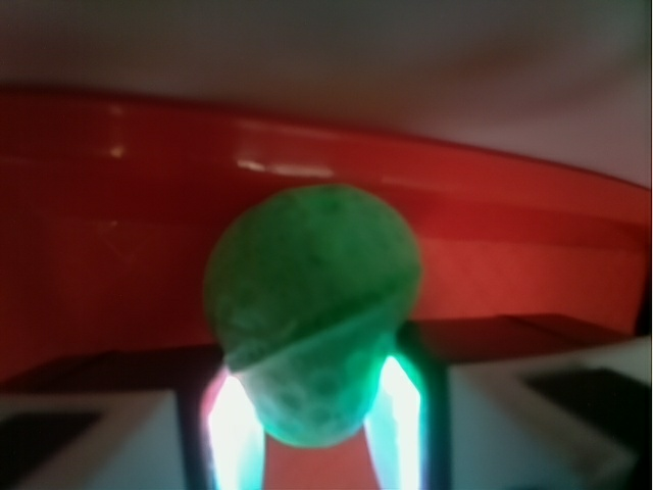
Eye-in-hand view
(1) More than 3 cm between the camera and the spot at (187, 226)?
A. Yes
B. No
Solution: A.
(2) the spot at (497, 281) or the spot at (182, 295) nearer to camera
A. the spot at (497, 281)
B. the spot at (182, 295)
Solution: B.
(3) Is the spot at (82, 306) located more distant from the camera compared to the spot at (584, 239)?
A. No
B. Yes
Solution: A.
(4) What depth does the camera see the spot at (483, 284) at?
A. 5.6 cm
B. 3.1 cm
C. 10.0 cm
Solution: C.
(5) How far into the scene is the spot at (480, 232), counting from the camera?
A. 9.5 cm
B. 3.0 cm
C. 5.4 cm
D. 1.7 cm
Solution: A.
(6) Give an estimate of the distance between the spot at (483, 284) and the spot at (480, 232).
A. 7.1 cm
B. 3.4 cm
C. 1.7 cm
Solution: C.
(7) distance the spot at (584, 239) and the spot at (82, 306)
A. 8.3 cm
B. 14.7 cm
Solution: B.
